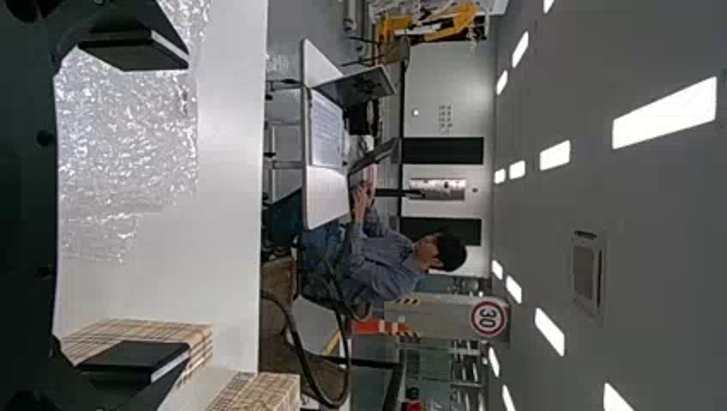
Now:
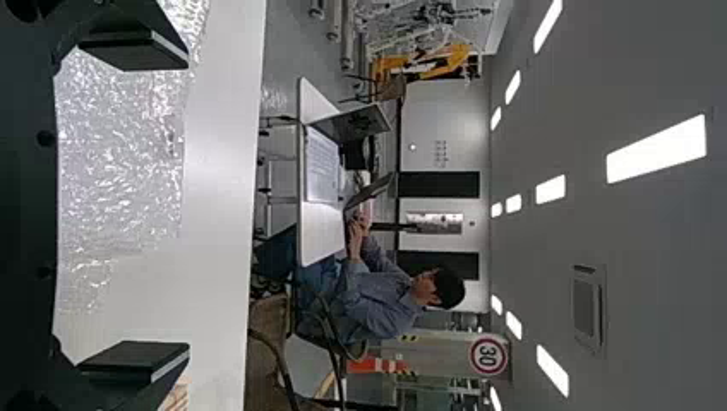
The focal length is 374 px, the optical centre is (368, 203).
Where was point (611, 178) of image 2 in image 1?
[616, 144]
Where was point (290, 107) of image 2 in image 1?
[293, 70]
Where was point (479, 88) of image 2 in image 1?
[485, 50]
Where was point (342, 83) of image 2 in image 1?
[344, 45]
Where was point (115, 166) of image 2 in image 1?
[135, 124]
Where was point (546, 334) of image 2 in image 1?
[544, 298]
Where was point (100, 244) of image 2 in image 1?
[125, 198]
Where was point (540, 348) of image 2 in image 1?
[539, 311]
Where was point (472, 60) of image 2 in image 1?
[479, 21]
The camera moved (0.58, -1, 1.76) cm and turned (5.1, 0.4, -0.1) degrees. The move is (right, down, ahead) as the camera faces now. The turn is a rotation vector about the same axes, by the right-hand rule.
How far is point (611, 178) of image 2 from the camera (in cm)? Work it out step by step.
Match in image 1: (616, 144)
Lens distortion: small
Corrected for the turn = (616, 144) rotated by (-5.1, -0.4, 0.1) degrees = (610, 178)
Parallax in x = 610 - 611 = -1 px, too small to triangulate
Estimated depth ≈ 320.6 cm
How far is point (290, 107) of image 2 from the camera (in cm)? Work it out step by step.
Match in image 1: (293, 70)
Lens distortion: small
Corrected for the turn = (293, 70) rotated by (-5.1, -0.4, 0.1) degrees = (293, 106)
Parallax in x = 293 - 290 = 3 px, too small to triangulate
Estimated depth ≈ 281.8 cm
